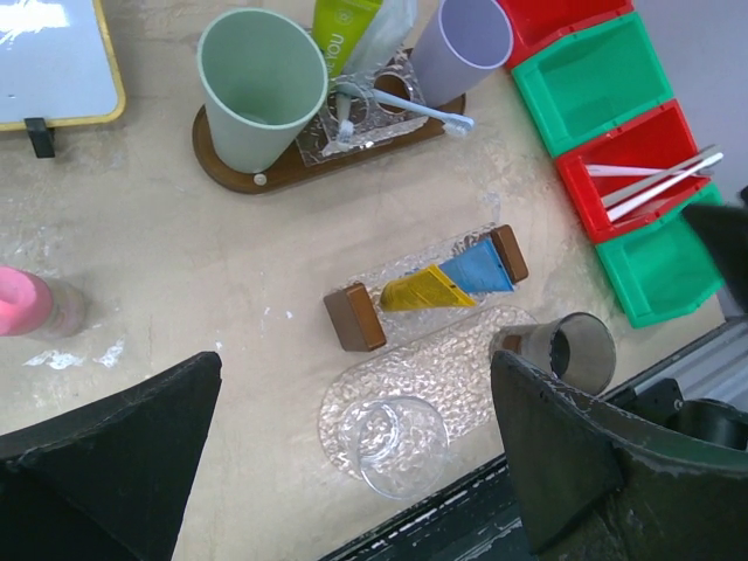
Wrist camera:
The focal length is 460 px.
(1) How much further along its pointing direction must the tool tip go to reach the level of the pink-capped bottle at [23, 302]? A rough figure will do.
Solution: 0.09 m
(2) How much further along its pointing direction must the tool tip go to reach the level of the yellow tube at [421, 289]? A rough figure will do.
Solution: 0.16 m
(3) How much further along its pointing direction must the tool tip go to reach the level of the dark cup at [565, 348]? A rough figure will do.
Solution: 0.20 m
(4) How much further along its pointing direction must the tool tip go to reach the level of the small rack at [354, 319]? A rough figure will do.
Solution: 0.16 m
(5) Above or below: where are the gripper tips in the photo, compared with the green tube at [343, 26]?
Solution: below
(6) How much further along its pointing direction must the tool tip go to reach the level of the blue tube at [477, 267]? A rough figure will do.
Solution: 0.18 m
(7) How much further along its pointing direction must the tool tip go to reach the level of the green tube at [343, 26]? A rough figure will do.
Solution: 0.29 m
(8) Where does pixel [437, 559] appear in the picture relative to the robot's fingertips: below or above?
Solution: below
